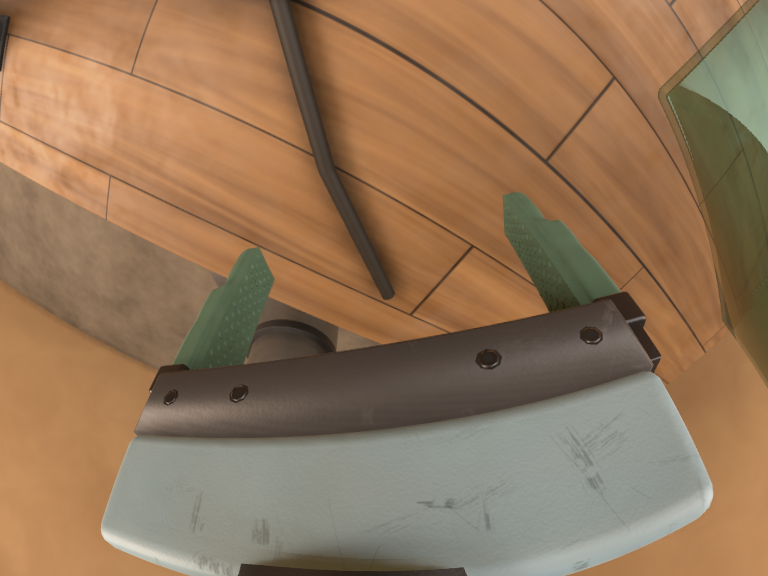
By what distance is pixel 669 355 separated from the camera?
15.59 inches

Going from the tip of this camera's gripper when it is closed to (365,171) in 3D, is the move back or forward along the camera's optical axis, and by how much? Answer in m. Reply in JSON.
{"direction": "forward", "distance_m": 0.082}

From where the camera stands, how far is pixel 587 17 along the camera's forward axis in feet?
0.50

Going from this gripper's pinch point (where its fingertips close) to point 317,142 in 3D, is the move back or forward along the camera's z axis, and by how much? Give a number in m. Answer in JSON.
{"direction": "forward", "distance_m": 0.054}

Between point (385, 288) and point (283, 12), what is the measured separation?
21.9 cm

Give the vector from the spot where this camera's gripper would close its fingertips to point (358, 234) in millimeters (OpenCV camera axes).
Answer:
(-17, -17, 101)

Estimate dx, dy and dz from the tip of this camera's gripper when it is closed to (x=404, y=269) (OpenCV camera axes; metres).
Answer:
(0.019, 0.007, 0.137)

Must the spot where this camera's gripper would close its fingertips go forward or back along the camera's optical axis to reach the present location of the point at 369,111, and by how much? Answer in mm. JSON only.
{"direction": "forward", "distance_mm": 54}

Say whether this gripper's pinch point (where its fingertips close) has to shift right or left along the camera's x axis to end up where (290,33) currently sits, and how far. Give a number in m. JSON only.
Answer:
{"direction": "left", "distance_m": 0.053}

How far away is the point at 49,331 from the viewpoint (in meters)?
1.30

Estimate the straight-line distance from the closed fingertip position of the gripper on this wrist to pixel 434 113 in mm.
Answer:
114

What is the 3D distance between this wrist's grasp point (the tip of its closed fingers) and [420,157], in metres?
0.10

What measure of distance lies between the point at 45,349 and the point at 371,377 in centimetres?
223.4

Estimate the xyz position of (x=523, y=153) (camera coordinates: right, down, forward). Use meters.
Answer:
(0.101, -0.097, 0.223)

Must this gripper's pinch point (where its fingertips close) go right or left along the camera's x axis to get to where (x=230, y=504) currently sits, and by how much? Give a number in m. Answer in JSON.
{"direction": "left", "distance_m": 0.024}

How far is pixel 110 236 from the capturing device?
43.00 inches

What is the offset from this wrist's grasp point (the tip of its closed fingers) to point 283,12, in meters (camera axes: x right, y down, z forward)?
(-0.057, -0.138, -0.001)

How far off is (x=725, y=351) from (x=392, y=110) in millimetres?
1974

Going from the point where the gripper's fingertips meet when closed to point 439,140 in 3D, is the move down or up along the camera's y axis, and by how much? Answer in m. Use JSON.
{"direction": "up", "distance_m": 0.078}

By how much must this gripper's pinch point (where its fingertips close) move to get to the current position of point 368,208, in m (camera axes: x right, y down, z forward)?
(-0.010, -0.037, 0.101)
